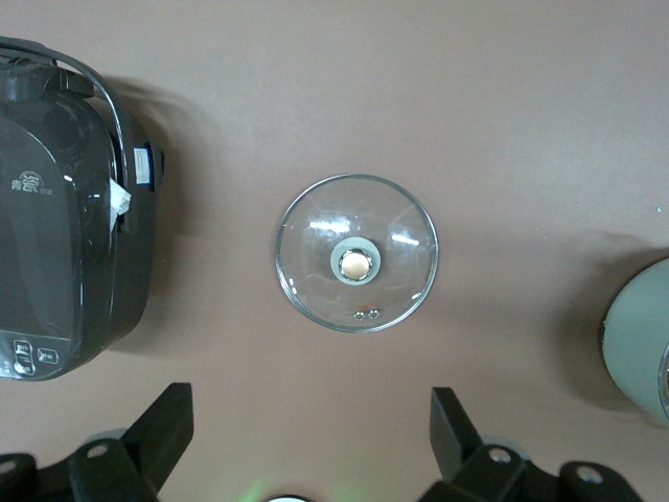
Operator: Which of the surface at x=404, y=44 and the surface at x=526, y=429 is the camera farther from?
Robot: the surface at x=526, y=429
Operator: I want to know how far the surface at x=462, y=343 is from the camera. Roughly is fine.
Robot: 63cm
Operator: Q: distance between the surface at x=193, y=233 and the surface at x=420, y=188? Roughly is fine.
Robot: 35cm
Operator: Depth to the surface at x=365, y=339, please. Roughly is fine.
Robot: 63cm
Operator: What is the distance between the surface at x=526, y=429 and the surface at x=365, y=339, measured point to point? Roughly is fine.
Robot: 30cm
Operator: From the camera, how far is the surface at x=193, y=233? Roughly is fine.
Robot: 62cm
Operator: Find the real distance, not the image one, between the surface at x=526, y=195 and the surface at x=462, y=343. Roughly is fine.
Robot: 24cm
